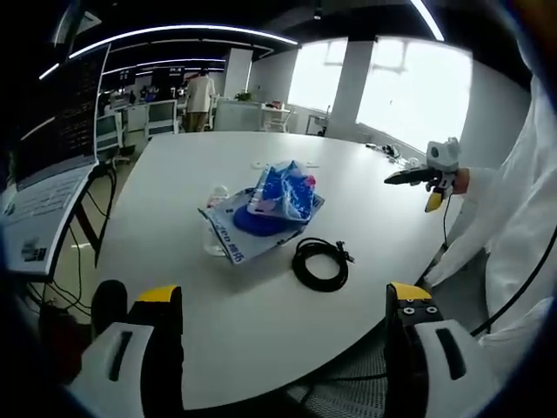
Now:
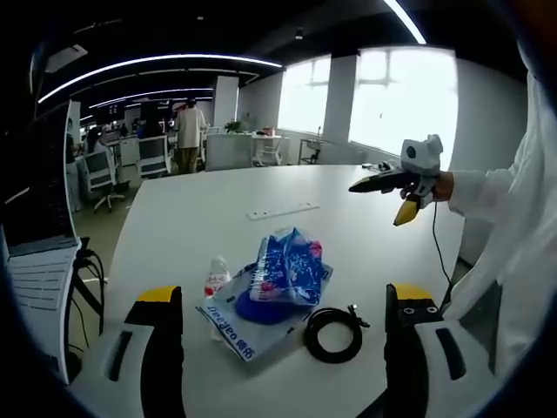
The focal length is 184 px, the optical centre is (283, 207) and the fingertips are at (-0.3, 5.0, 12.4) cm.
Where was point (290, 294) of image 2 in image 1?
[283, 209]
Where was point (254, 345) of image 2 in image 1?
[244, 251]
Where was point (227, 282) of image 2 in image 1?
[228, 198]
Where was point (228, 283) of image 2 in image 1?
[229, 198]
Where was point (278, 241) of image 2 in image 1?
[277, 172]
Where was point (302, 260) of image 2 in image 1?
[297, 189]
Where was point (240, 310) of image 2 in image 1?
[237, 220]
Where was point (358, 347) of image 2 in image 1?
[343, 278]
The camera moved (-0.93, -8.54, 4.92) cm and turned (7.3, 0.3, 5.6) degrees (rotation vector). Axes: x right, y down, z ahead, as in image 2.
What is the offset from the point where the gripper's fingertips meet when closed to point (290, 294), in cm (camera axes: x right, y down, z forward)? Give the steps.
Match in image 1: (283, 209)
Lens distortion: too large to triangulate
Depth by eye ≈ 23.6 cm
Right of the camera ≈ 0.9 cm
Down from the camera ≈ 12.2 cm
From the fingertips = (right, down, depth) − fingertips = (0.9, 12.2, 23.6) − (-0.3, 5.0, 12.4) = (1.2, 7.2, 11.2) cm
Between the fingers? no
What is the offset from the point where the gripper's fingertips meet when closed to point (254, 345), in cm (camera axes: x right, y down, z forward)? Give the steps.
Match in image 1: (244, 251)
Lens distortion: too large to triangulate
Depth by eye ≈ 19.4 cm
Right of the camera ≈ -4.0 cm
Down from the camera ≈ 18.6 cm
From the fingertips = (right, down, depth) − fingertips = (-4.0, 18.6, 19.4) − (-0.3, 5.0, 12.4) = (-3.7, 13.6, 7.0) cm
Between the fingers? no
